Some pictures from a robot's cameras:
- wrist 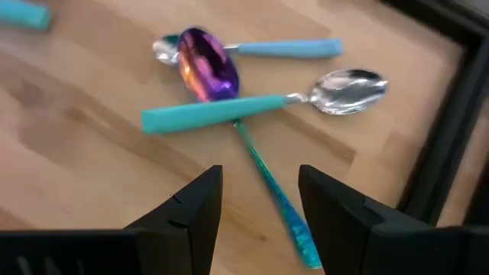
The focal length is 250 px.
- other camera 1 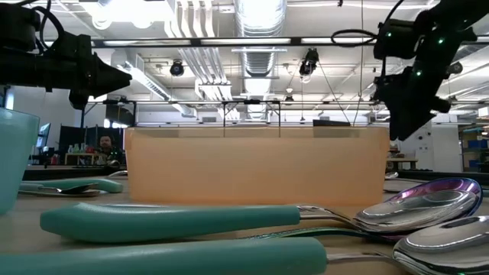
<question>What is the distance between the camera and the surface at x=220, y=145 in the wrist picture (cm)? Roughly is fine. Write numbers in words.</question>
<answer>Twenty centimetres.</answer>
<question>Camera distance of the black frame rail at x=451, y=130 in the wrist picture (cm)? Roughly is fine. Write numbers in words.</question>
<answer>Twenty centimetres.</answer>
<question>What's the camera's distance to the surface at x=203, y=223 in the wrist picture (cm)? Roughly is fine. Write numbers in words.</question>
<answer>Seven centimetres.</answer>
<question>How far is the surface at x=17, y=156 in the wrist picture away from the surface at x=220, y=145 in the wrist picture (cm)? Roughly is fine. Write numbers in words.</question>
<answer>Sixteen centimetres.</answer>
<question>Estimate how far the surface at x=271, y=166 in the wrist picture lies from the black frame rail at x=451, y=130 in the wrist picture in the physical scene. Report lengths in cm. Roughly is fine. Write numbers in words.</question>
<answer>Fifteen centimetres.</answer>
